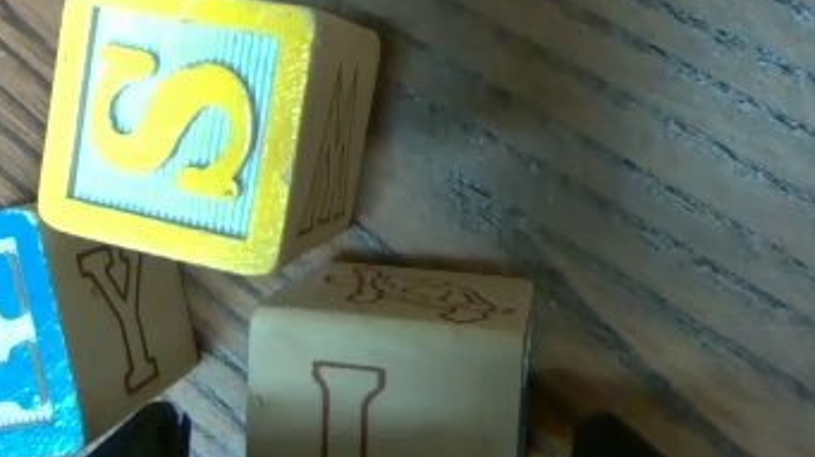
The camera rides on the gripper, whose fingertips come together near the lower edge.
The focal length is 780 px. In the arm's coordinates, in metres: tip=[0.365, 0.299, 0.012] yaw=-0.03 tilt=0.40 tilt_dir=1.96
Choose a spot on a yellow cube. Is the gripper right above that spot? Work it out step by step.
Yellow cube: pixel (211, 87)
Going straight down, the gripper lands at: (397, 449)
Gap right in the picture ≈ -0.019 m
Gap up in the picture ≈ 0.043 m
Picture right, in the arm's axes = (cos(yaw), sin(yaw)) = (cos(-0.03), sin(-0.03)) = (1.000, -0.030)
Picture up, in the arm's axes = (-sin(yaw), cos(yaw)) = (0.030, 1.000)
Move = gap right × picture right + gap up × picture up = -0.019 × (1.000, -0.030) + 0.043 × (0.030, 1.000) = (-0.018, 0.044) m
Target = tip + move = (0.365, 0.299) + (-0.018, 0.044) = (0.347, 0.343) m
Length of the move = √((-0.018)² + 0.044²) = 0.048 m
Lined up (within 0.02 m)? 0.048 ≥ 0.02, so no
